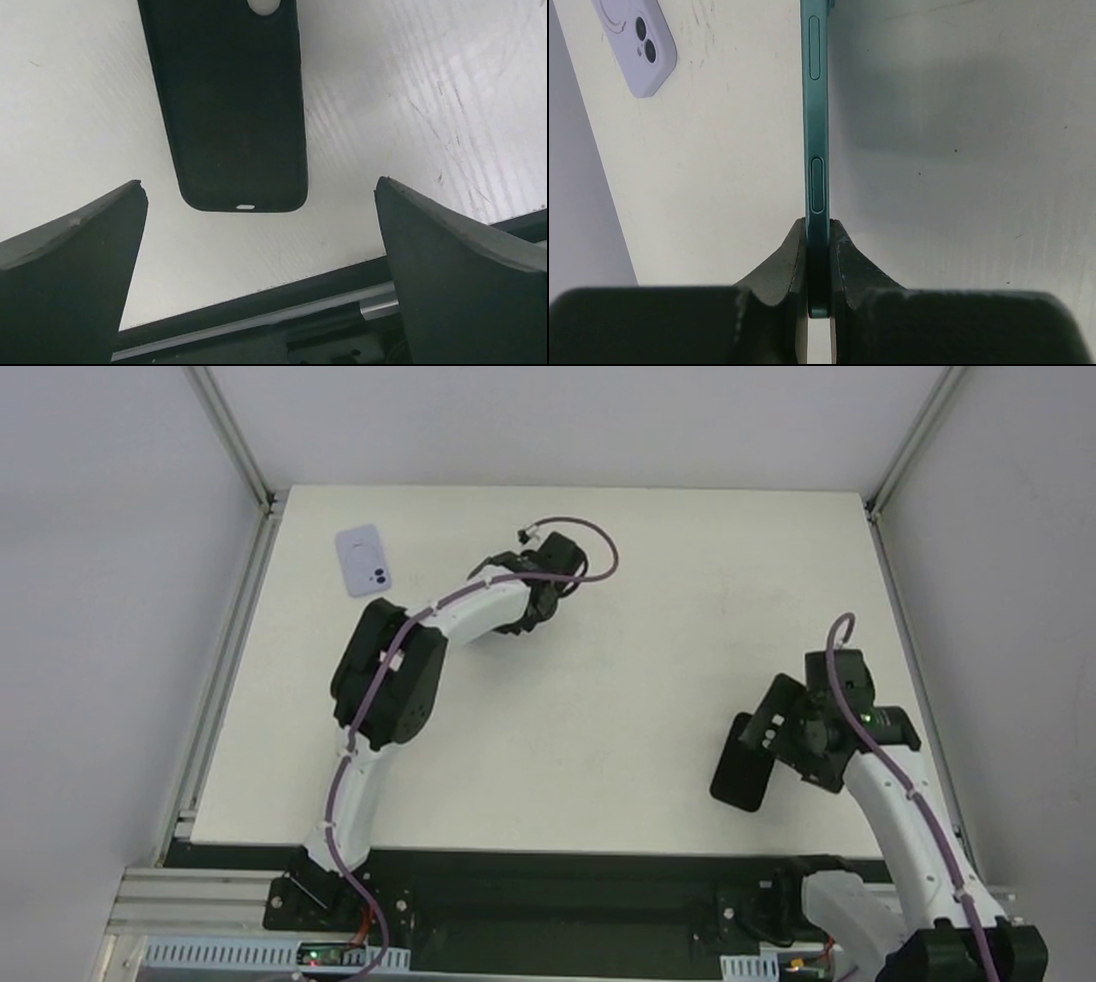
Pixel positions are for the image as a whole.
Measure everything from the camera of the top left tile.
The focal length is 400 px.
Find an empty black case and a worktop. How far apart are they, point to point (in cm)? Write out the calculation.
Empty black case: at (222, 63), depth ≈ 20.2 cm
Worktop: at (447, 42), depth ≈ 18.5 cm
Offset across the image ≈ 10.7 cm
Depth offset = 20.2 - 18.5 = 1.7 cm
Straight-line distance = √(offset across the image² + depth offset²) = √(10.7² + 1.7²) = 10.8 cm
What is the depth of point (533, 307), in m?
0.062
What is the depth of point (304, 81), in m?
0.204
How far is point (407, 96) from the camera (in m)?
0.199
